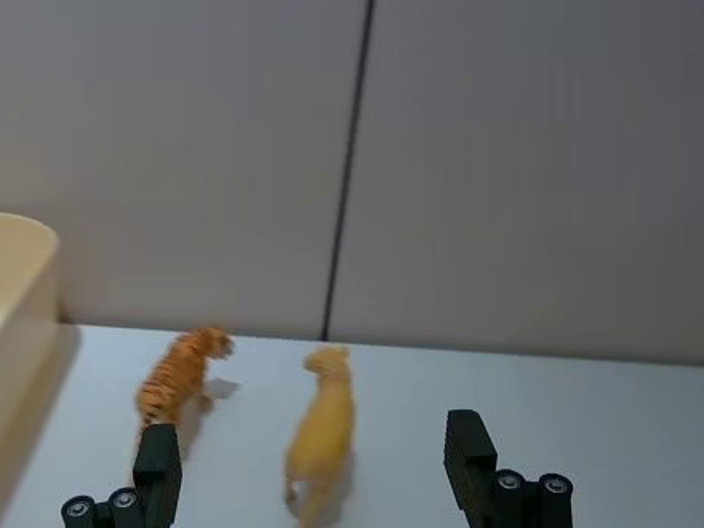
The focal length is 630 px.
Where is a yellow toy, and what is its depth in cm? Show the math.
Position in the image: (320, 436)
Endpoints: (293, 436), (353, 447)
Size in the image = sqrt((353 - 293)^2 + (447 - 436)^2) = 61 px
Real size ≈ 3.0 cm
Depth = focal length * real size / size in the image = 630 * 3.0 / 61 = 31.0 cm
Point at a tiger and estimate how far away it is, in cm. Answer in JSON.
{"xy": [181, 373], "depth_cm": 34.9}
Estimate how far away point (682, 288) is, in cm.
48.8
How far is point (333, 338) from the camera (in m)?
0.499
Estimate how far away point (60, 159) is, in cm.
42.1
